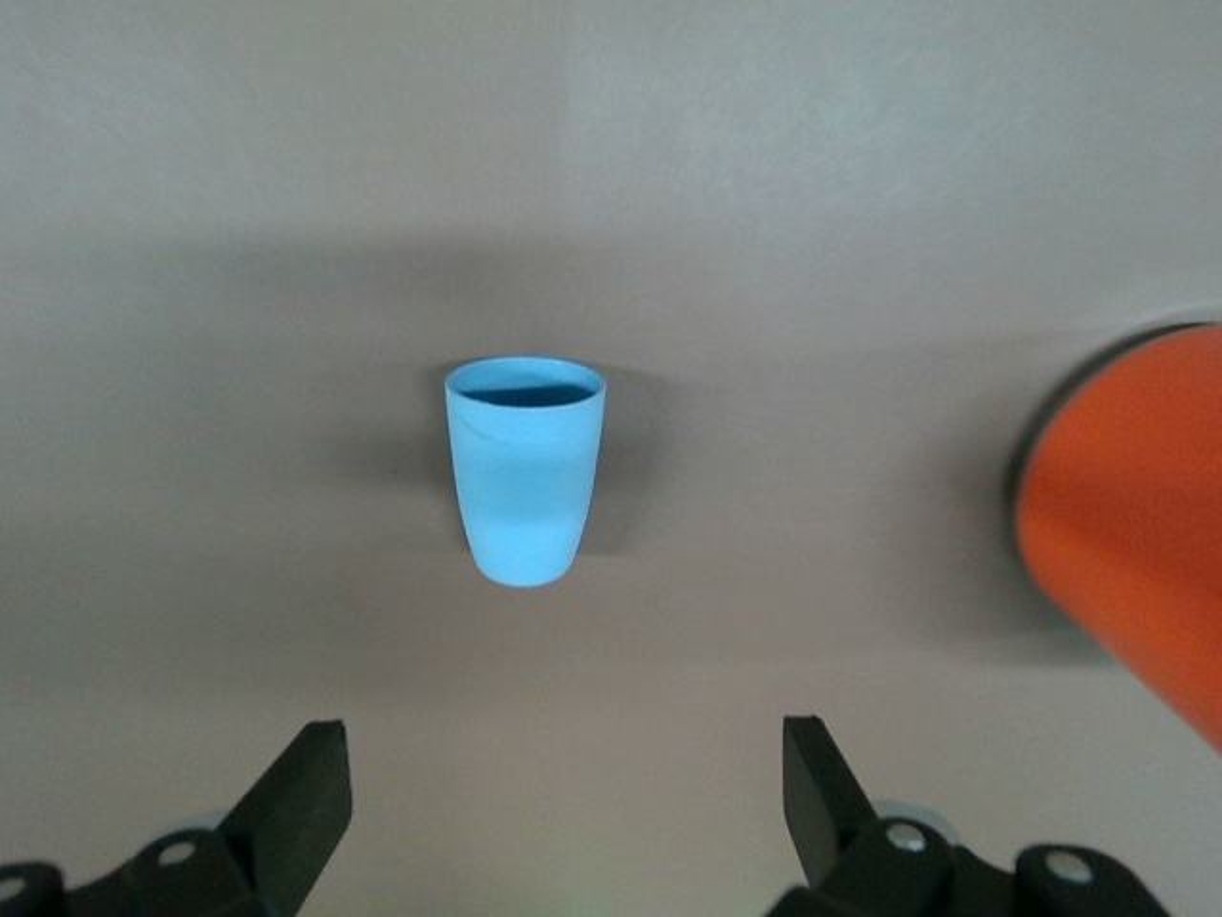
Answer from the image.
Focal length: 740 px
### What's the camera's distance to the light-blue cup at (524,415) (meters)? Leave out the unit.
0.344

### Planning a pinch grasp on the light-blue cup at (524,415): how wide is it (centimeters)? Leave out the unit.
7.0

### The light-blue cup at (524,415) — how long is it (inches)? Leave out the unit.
4.8

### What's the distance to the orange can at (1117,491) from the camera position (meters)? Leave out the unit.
0.330

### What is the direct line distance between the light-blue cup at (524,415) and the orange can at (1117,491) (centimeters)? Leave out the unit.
27.1

